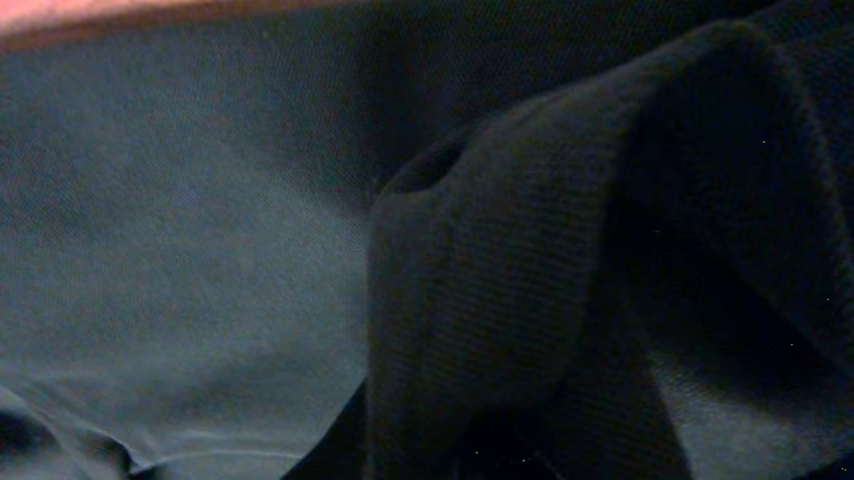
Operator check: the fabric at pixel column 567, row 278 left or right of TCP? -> Should be right.
